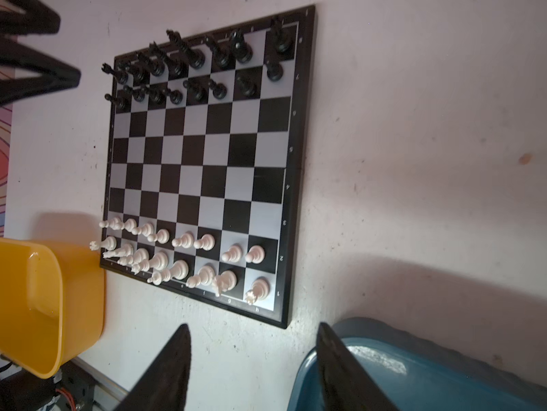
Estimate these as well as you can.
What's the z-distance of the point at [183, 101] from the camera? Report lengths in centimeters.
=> It's 26 cm away.
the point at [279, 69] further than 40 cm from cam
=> No.
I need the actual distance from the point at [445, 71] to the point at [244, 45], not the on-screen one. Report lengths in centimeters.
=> I'd say 17 cm.
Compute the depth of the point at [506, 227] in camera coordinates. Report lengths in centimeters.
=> 19 cm, roughly.
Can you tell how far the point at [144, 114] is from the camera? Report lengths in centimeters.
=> I'd estimate 28 cm.
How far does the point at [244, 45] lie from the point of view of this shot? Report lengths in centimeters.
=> The depth is 22 cm.
